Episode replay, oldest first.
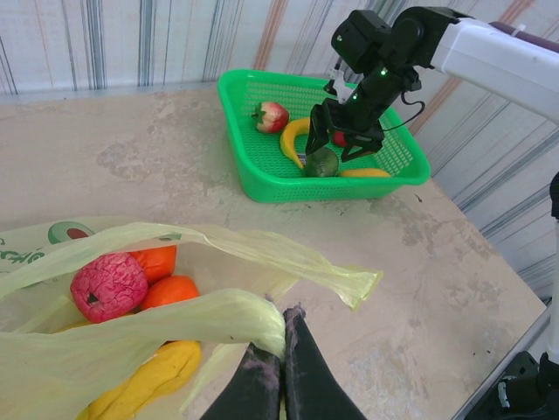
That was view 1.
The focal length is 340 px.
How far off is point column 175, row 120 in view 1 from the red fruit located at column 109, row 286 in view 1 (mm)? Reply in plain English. Straight-line distance, the red fruit located at column 109, row 286 in view 1 to point column 175, row 120 in view 1: 373 mm.
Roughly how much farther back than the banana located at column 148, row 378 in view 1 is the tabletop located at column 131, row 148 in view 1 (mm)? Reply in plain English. Along the optical axis, the tabletop located at column 131, row 148 in view 1 lies beyond the banana located at column 148, row 378 in view 1 by 211 mm.
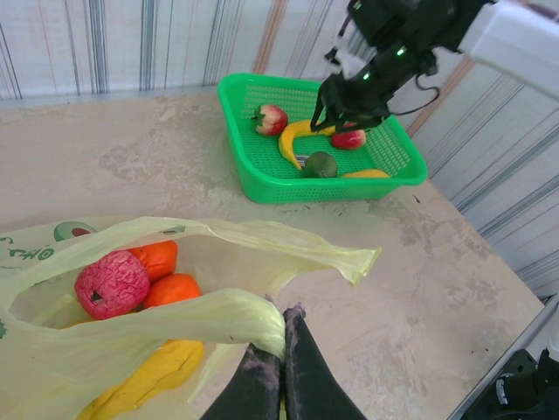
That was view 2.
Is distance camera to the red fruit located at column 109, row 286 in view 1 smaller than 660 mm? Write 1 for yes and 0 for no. 1
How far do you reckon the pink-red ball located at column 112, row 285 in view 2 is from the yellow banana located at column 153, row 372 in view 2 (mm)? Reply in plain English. The distance from the pink-red ball located at column 112, row 285 in view 2 to the yellow banana located at column 153, row 372 in view 2 is 97 mm.
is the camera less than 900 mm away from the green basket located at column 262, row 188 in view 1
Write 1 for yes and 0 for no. 1
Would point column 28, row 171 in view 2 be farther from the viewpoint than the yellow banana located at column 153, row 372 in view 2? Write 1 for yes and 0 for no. 1
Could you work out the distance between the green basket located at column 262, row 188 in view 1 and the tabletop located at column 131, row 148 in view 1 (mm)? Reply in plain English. As the crow flies, the green basket located at column 262, row 188 in view 1 to the tabletop located at column 131, row 148 in view 1 is 224 mm.
